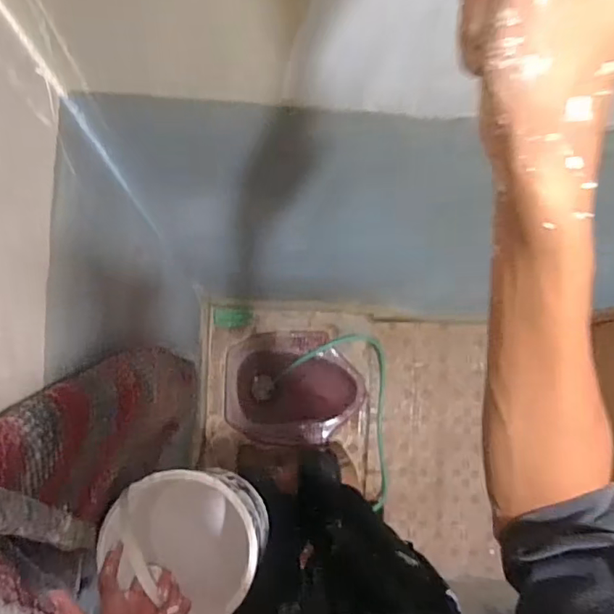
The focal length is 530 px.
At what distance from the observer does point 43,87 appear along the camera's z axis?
0.54 m

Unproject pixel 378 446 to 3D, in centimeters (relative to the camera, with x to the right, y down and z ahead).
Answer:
(26.4, 54.2, 195.9)

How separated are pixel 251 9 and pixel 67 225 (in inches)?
11.60

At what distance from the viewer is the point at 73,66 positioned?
1.749 feet

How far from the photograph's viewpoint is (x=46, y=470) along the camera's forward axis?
398mm

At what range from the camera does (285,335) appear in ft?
6.09

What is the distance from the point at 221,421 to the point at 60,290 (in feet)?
4.22

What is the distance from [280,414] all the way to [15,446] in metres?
1.50

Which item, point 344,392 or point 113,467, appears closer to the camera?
point 113,467

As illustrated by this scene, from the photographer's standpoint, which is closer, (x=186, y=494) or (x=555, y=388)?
(x=555, y=388)

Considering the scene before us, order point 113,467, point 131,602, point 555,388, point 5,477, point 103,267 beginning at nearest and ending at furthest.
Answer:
point 555,388 < point 5,477 < point 131,602 < point 113,467 < point 103,267

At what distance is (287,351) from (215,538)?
1.12 meters

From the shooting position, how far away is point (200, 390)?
5.806 feet

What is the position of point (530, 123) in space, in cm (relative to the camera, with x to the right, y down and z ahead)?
(8.5, -6.7, 21.9)

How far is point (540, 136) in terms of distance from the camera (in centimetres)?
22.1

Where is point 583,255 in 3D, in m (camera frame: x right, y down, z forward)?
(0.123, -0.020, 0.248)

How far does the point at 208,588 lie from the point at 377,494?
52.14 inches

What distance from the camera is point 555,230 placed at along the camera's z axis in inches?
9.38

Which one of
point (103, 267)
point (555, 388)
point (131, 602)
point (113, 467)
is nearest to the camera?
point (555, 388)

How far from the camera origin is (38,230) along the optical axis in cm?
51.7

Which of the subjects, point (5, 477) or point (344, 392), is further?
point (344, 392)

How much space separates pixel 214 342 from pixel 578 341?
1.61 metres

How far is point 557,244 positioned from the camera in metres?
0.24
